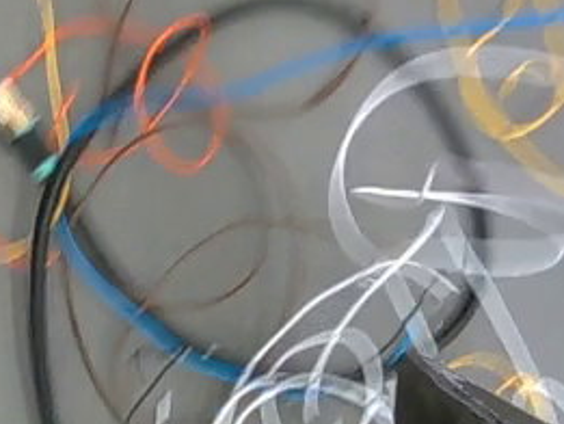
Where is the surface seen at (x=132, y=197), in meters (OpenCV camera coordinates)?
(-0.068, -0.006, 0.383)

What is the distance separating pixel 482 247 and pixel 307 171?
0.115 m

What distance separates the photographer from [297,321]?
1.347 ft

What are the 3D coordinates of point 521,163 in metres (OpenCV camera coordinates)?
(0.136, -0.027, 0.522)

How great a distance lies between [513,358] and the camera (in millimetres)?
478

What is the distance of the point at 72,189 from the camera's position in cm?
36.8

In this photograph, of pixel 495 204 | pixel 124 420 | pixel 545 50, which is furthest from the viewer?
pixel 545 50

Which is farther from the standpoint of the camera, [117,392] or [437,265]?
[437,265]

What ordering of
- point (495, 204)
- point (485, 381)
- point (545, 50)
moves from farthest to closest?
point (545, 50) > point (495, 204) > point (485, 381)

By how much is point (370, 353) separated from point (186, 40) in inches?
7.08

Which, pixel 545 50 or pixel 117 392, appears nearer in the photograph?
pixel 117 392

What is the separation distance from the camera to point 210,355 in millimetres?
382

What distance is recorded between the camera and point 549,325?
0.499m

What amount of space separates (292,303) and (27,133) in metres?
0.150

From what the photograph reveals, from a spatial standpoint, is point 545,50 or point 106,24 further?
point 545,50

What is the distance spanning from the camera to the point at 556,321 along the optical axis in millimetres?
502

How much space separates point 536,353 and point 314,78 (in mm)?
194

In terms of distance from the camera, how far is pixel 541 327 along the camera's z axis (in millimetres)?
495

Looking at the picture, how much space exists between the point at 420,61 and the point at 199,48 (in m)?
0.140

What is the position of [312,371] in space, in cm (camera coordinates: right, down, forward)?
(1.4, 7.6, 40.7)

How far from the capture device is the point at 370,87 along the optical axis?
1.563 feet

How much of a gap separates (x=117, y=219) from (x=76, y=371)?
0.071 meters

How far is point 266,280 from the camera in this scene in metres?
0.408
